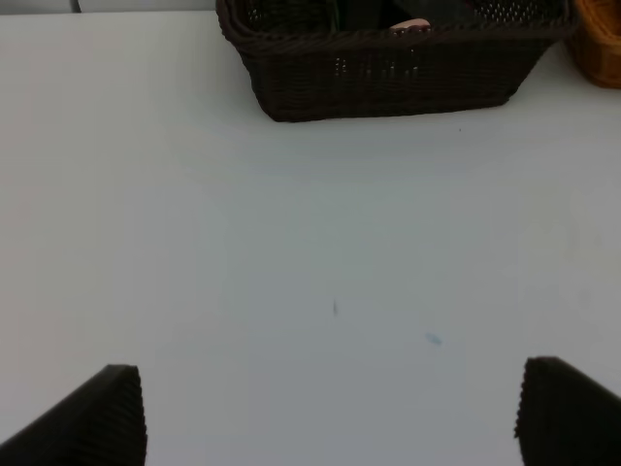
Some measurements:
Q: Estimate the real-world distance between point 129,151 and the dark basket seen at 388,73.
A: 23.0 cm.
Q: which is nearer, point 393,187 or point 541,430
A: Point 541,430.
Q: Next, the distance between point 393,187 and point 541,430.
A: 39.9 cm.
Q: How far away does point 129,151 sit from the point where this was shot?
A: 50.7 cm.
